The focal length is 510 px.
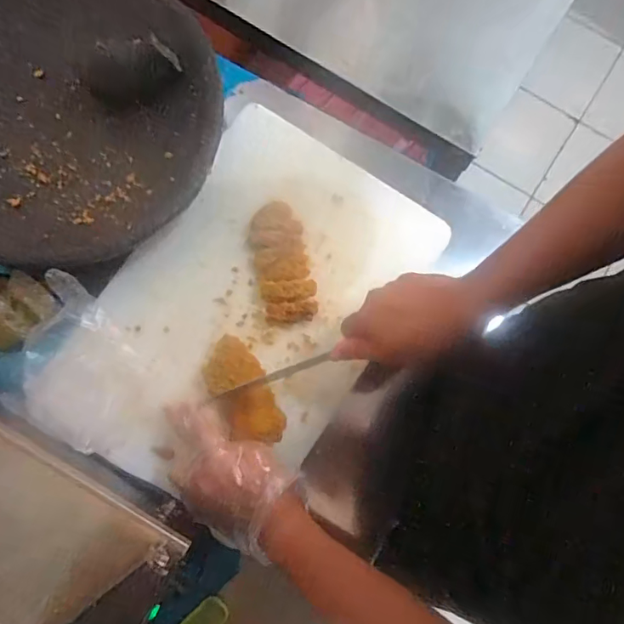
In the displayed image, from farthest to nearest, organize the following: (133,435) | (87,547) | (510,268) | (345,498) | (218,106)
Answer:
(345,498) > (218,106) > (133,435) > (510,268) > (87,547)

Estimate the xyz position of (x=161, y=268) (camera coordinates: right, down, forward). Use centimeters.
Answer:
(-17.5, -5.0, 58.8)

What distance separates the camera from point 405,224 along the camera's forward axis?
24.66 inches

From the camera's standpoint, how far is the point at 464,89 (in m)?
1.62

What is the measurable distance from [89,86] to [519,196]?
4.225 feet

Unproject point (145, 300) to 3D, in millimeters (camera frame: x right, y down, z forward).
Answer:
(-190, -12, 575)

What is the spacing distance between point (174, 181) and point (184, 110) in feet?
0.27

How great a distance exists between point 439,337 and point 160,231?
0.31 metres

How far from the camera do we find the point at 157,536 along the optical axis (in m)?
0.40

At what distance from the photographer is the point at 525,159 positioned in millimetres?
1628

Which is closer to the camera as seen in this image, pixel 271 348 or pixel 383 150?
pixel 271 348

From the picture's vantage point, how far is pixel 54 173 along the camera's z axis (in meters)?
0.57

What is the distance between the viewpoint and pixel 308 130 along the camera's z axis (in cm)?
64.5

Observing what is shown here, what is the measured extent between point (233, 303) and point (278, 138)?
0.21 metres

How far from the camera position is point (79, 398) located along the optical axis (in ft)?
1.70

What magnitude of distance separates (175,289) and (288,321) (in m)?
0.14

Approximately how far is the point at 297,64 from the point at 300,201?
0.686 ft

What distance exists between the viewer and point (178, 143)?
1.890ft

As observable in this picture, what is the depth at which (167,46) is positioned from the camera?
1.898 feet

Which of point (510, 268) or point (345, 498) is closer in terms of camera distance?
point (510, 268)

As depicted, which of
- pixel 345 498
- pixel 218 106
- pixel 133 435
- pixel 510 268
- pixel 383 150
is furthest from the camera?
pixel 345 498

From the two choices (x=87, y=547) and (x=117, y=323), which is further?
(x=117, y=323)

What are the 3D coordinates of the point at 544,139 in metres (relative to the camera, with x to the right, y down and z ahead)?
(0.694, -0.507, 1.627)
